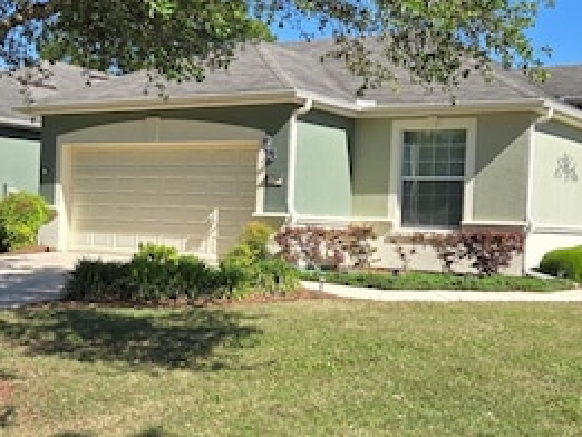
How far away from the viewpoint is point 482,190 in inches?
626

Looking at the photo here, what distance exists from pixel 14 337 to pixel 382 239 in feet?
29.5

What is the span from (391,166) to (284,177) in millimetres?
2390

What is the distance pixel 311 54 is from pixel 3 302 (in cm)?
1034

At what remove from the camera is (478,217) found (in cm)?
1594

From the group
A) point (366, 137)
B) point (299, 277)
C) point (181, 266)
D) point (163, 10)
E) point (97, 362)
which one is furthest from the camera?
point (366, 137)

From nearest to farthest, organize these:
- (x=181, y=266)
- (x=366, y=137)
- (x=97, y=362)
(x=97, y=362) < (x=181, y=266) < (x=366, y=137)

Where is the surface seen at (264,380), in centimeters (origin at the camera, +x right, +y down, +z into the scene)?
(-23, 139, 738)

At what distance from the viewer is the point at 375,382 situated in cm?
725

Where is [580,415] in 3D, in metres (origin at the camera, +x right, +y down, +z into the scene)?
(2.18, 1.49, 6.39)

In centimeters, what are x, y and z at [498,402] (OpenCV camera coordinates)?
(164, 145, 671)

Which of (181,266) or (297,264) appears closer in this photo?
(181,266)

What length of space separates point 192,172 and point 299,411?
1137 centimetres

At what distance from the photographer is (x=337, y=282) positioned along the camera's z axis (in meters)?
14.5

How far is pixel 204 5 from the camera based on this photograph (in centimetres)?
613

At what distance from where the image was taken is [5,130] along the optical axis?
2115 cm

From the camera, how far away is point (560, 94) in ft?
63.2

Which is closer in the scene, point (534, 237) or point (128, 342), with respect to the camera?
point (128, 342)

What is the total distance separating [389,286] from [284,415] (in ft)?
26.0

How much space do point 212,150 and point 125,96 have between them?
2223 mm

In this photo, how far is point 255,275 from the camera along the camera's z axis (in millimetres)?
12401

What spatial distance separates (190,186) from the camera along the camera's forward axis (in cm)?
1737

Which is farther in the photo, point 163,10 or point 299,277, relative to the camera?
point 299,277
